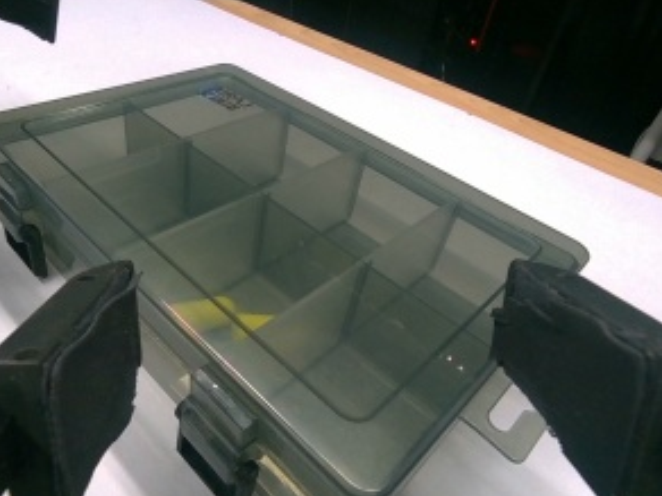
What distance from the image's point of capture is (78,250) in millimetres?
151

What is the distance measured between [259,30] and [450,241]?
35.6 centimetres

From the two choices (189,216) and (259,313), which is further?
(189,216)

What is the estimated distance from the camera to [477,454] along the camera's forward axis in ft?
0.537

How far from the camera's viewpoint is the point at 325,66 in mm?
422

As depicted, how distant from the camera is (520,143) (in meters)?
0.362

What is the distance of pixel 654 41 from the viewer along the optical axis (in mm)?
1643

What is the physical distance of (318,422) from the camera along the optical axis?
0.358 feet

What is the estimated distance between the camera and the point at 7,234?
7.19 inches

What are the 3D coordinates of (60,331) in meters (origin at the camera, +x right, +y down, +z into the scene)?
(-0.036, 0.011, 0.062)

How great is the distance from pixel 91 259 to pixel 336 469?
0.320 ft

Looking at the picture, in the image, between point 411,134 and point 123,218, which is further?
point 411,134

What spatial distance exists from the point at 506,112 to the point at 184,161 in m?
0.347

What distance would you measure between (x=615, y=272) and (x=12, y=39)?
44.0cm

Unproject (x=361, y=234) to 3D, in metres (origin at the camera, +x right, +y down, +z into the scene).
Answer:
(0.014, -0.007, 0.245)

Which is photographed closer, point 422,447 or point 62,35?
point 422,447

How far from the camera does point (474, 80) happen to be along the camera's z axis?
6.514 ft

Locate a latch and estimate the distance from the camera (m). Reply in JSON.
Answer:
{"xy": [216, 435], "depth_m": 0.117}
